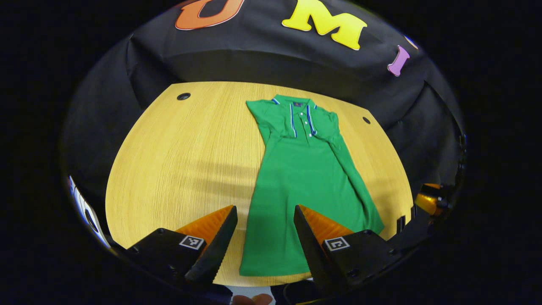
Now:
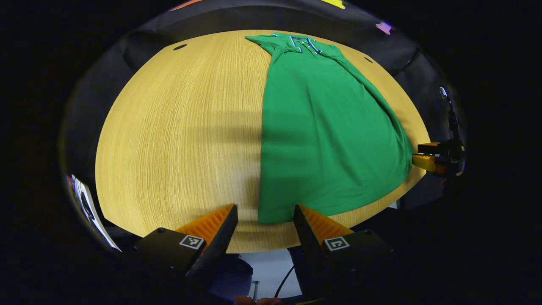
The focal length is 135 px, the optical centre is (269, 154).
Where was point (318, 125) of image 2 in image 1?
[287, 232]
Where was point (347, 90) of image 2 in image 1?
[327, 189]
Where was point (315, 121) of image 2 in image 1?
[286, 229]
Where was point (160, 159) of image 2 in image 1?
hidden
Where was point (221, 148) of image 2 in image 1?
hidden
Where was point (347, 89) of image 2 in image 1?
[328, 187]
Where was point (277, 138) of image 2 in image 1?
[255, 242]
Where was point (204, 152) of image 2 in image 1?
hidden
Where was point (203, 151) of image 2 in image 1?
hidden
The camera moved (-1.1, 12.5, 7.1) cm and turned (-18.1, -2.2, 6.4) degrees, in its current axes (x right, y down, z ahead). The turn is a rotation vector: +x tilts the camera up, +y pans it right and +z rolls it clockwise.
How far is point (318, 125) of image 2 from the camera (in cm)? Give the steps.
Match in image 1: (287, 232)
Lens distortion: too large to triangulate
Estimated depth ≈ 16.6 cm
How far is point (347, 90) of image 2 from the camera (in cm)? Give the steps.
Match in image 1: (327, 189)
Lens distortion: too large to triangulate
Estimated depth ≈ 20.2 cm
